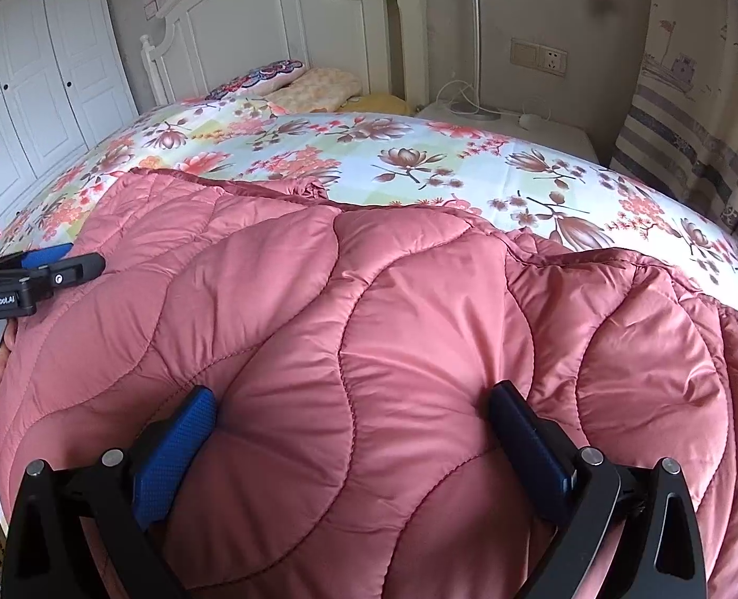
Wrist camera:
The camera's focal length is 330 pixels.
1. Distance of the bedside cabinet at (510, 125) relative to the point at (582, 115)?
~29.7 centimeters
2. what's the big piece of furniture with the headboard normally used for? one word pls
Sleeping
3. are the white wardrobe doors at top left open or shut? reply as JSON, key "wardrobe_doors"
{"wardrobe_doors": "shut"}
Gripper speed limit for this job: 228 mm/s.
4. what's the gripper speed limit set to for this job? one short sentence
The gripper speed limit is 228 mm/s.
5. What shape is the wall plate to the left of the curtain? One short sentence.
It is a wide rectangle.
